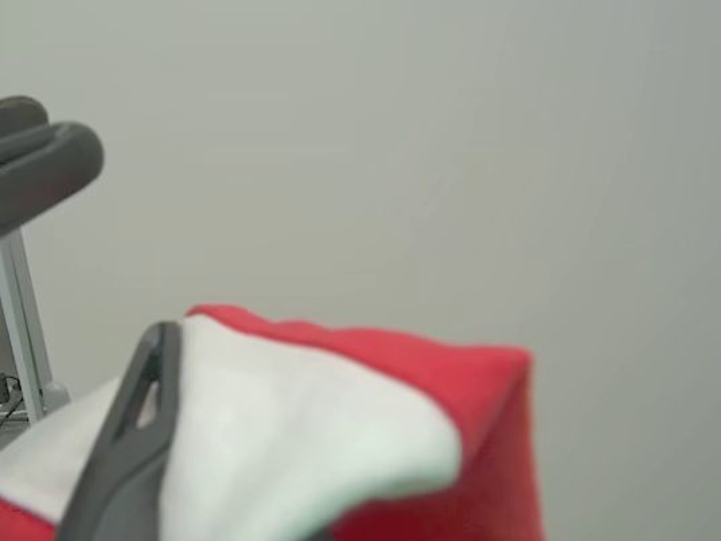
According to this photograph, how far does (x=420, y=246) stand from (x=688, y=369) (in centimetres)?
24.4

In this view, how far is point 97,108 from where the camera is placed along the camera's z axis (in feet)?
2.310

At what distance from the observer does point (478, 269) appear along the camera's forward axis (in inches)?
25.46

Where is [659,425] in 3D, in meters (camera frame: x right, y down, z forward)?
(0.258, 0.139, 0.647)

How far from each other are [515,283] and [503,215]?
0.063 metres

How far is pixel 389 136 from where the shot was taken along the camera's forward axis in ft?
2.069

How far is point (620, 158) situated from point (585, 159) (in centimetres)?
2.5

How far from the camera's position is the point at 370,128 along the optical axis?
0.634m

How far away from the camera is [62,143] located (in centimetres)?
12.2

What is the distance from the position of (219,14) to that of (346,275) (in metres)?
0.284

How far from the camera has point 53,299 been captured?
2.661 ft

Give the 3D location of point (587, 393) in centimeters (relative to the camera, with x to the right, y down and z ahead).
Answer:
(20.0, 11.3, 65.5)

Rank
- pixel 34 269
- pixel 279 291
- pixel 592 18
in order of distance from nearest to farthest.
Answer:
pixel 592 18 → pixel 279 291 → pixel 34 269

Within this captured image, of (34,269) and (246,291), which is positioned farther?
(34,269)

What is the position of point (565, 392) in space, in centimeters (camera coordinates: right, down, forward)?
(18.3, 11.3, 66.1)

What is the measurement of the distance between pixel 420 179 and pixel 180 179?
254mm

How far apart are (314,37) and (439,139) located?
147mm

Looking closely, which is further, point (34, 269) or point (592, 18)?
point (34, 269)

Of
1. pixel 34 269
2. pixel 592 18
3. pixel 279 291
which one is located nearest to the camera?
pixel 592 18

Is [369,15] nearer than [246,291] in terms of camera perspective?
Yes

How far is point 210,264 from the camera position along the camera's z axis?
2.375 feet

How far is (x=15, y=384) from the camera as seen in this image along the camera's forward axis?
132.2 cm

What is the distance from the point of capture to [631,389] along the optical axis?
644 mm
